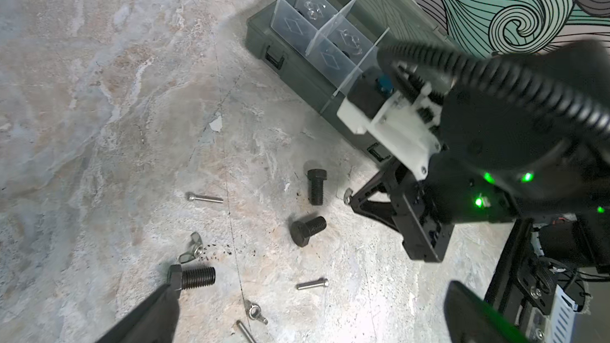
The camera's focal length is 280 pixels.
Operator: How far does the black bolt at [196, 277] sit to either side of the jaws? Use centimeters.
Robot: left 10.8cm
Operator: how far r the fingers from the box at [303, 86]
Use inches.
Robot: 12.7in
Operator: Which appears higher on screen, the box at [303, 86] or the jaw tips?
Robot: the box at [303, 86]
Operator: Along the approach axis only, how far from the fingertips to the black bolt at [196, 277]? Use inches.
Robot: 4.4in
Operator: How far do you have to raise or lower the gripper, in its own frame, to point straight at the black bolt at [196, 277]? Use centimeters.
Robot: down 14.1cm
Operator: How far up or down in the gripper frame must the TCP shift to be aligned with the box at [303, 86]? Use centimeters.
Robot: down 3.7cm
